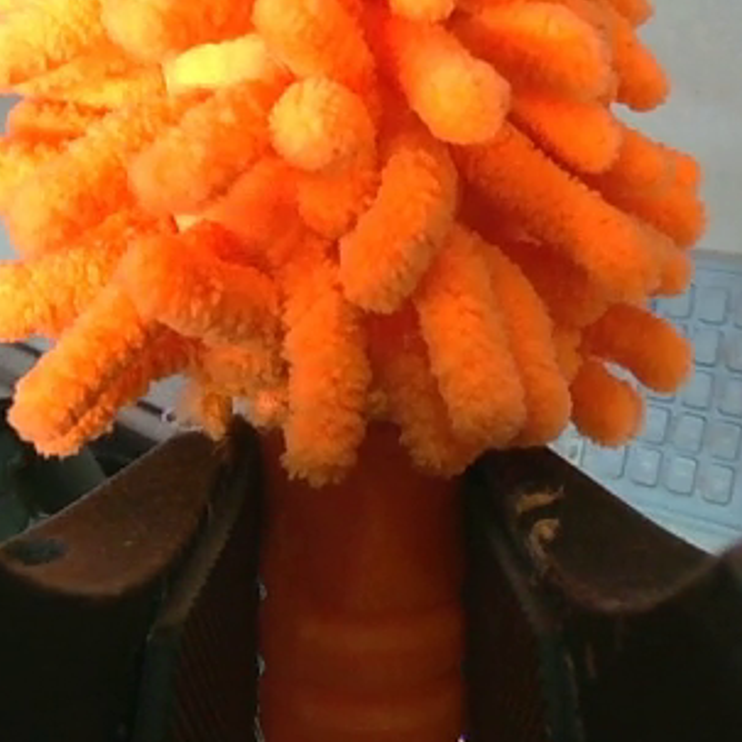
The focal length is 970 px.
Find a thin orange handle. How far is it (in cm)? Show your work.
Position in the image: (363, 554)
Edge pixels: (263, 636), (461, 636)
Apparent size = 461 − 263 = 198 px
Real size ≈ 1.9 cm
Depth = focal length × real size ÷ apparent size = 970 × 1.9 ÷ 198 = 9.3 cm
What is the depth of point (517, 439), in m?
0.088
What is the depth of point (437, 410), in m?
0.086
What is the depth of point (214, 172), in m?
0.080
